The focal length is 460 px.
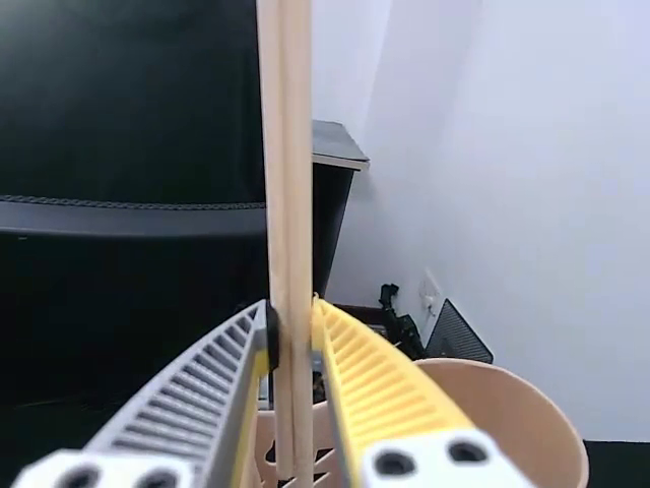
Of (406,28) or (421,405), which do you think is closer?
(421,405)

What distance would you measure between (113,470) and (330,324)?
0.195ft

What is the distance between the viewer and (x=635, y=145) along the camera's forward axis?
2.794 ft

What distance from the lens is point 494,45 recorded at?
4.273 feet

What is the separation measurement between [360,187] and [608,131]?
2.828ft

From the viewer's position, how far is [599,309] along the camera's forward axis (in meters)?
0.904

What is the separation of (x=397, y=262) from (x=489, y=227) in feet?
1.726

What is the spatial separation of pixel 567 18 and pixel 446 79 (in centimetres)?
48.1

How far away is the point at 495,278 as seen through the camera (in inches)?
48.35

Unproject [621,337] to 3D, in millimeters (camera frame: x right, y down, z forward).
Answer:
(567, 182, 854)

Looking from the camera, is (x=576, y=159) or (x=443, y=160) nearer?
(x=576, y=159)

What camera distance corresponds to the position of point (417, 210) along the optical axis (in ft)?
5.478

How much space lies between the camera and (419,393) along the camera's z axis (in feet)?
0.299

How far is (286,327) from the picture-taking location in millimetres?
125

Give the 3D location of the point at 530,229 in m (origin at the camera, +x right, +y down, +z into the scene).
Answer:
(0.519, -0.022, 1.110)

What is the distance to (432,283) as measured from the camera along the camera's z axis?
155.0cm

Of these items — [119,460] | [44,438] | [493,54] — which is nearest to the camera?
[119,460]

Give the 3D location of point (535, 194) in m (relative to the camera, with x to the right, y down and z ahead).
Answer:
(0.528, -0.104, 1.103)

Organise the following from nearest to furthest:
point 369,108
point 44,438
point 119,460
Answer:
point 119,460 → point 44,438 → point 369,108

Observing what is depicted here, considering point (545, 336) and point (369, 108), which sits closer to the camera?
point (545, 336)

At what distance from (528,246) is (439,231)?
0.423 meters

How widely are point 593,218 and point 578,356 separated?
282 mm

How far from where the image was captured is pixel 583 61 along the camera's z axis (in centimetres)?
98.7
